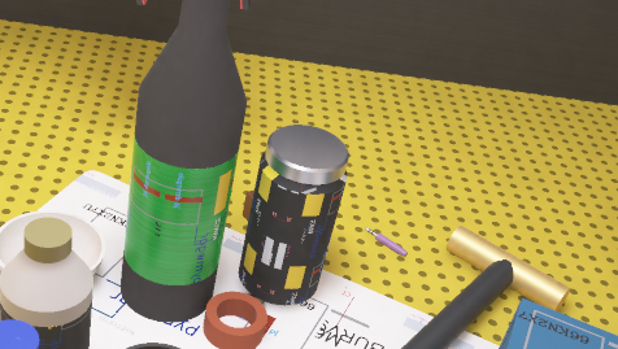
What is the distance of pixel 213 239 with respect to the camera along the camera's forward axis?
66.7cm

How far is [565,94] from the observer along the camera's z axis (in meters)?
1.145

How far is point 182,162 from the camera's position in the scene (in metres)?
0.609

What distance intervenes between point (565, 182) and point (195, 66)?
1.763ft

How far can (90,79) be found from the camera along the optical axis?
3.181 feet

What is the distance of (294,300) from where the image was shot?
73.0cm

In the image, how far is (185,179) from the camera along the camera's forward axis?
0.617 m

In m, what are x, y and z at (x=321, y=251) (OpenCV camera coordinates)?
(0.010, 0.061, 0.712)

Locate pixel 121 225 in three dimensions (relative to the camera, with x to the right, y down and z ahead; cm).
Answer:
(-16.6, 4.5, 78.1)

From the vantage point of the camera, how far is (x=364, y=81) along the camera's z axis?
42.74 inches

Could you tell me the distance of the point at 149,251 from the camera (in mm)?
658

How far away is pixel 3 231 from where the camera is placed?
2.292 feet

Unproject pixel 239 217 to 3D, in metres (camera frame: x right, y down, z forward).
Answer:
(-0.064, 0.040, 0.824)
